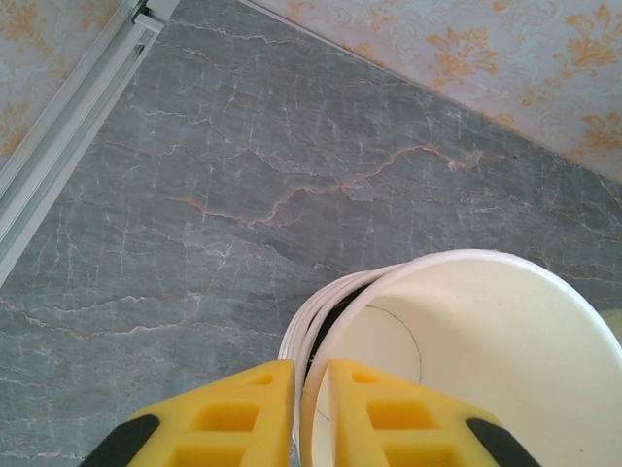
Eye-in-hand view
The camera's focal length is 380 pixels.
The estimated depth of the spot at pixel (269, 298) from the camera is 11.0 inches.
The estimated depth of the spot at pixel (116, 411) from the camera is 10.0 inches.
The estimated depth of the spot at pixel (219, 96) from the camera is 12.0 inches.
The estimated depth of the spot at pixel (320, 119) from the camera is 12.4 inches.
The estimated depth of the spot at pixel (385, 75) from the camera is 13.0 inches.
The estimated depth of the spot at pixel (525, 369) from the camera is 4.7 inches.
